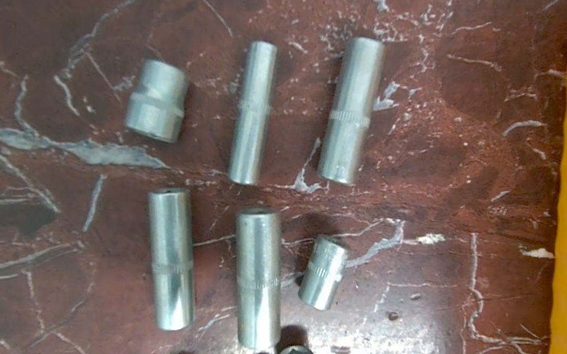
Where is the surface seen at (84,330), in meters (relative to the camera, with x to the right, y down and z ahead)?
(-0.079, 0.057, 0.140)

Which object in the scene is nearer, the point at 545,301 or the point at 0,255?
the point at 0,255

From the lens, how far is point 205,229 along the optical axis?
0.141m

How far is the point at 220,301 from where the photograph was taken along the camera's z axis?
0.144 m

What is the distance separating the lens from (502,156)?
0.496 ft

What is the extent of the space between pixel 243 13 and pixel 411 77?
0.068 metres

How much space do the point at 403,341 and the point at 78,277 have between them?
0.136m

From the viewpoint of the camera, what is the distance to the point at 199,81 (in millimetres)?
137

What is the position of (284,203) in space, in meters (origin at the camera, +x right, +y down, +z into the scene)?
(0.000, 0.010, 0.144)

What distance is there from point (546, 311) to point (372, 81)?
0.125 meters

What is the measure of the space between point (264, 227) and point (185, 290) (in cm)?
3.7

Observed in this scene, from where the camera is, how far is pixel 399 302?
152mm

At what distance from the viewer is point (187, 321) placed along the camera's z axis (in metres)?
0.132

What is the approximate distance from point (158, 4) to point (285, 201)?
0.083m

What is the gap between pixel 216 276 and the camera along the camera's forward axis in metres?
0.143

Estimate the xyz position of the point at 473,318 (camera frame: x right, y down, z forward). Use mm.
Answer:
(82, 58, 156)

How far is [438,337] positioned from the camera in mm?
155

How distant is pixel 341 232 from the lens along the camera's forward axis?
0.482 feet

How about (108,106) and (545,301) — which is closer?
(108,106)

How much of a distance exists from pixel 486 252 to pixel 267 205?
9.5 centimetres
